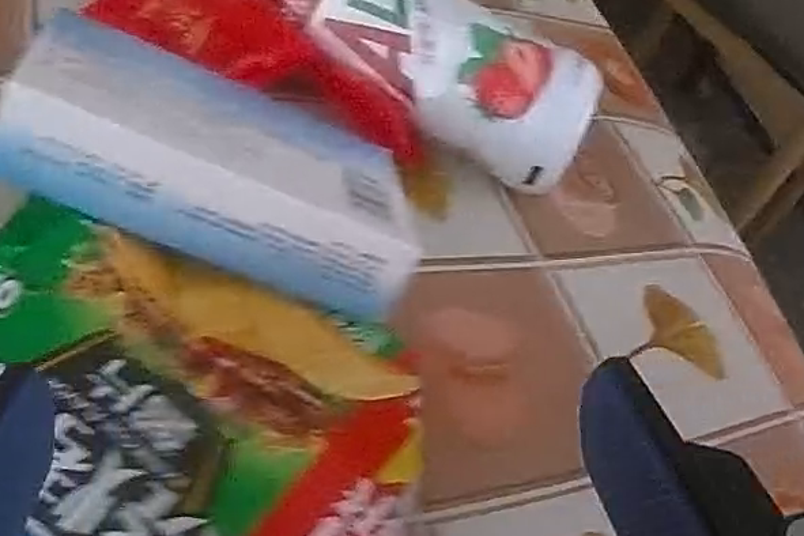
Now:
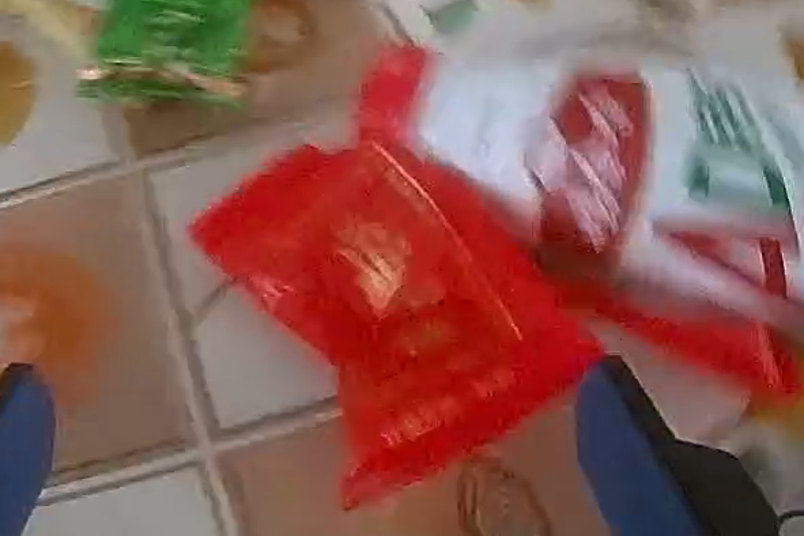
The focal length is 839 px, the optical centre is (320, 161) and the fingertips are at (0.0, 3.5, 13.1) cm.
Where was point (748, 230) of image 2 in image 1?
[381, 32]
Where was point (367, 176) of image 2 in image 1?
out of view
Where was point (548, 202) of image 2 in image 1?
out of view
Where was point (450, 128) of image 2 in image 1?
out of view
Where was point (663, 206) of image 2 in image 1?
[333, 9]
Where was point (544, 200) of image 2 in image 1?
out of view
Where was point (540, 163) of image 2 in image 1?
out of view
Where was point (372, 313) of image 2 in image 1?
[155, 32]
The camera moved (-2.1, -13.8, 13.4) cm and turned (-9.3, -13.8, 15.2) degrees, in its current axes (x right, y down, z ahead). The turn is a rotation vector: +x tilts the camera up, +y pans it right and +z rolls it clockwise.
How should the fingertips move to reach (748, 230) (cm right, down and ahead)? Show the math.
Same point in image 1: (381, 32)
Lens distortion: noticeable, but triangulation still works here
Without the rotation = (381, 32) rotated by (9.3, 13.8, -15.2) degrees = (538, -161)
Disparity in y = -161 - 230 = -391 px
Pixels from centre = -161 - 161 = -322 px
Depth = (focal length * move down - pixels from centre * move ahead) / disparity = (839 * (-13.8) - (-322) * 13.4) / (-391) = (-11578.2 - (-4314.8)) / (-391) = -7263.4 / (-391) = 18.6 cm
Right of the camera: about 10.5 cm
Down from the camera: about 1.7 cm
From the fingertips = (right, down, depth) - fingertips = (10.5, 1.7, 18.6) - (0.0, 3.5, 13.1) = (10.5, -1.8, 5.5) cm
Between the fingers? no
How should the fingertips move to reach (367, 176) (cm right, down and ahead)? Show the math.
Same point in image 1: out of view, so can't triangulate
Depth: about 21.9 cm
Right of the camera = (x - centre x) * depth / focal length = (367 - 320) * 21.9 / 839 = 1.2 cm
Down from the camera = (y - centre y) * depth / focal length = (176 - 161) * 21.9 / 839 = 0.4 cm
From the fingertips = (right, down, depth) - fingertips = (1.2, 0.4, 21.9) - (0.0, 3.5, 13.1) = (1.2, -3.1, 8.8) cm
Between the fingers? no
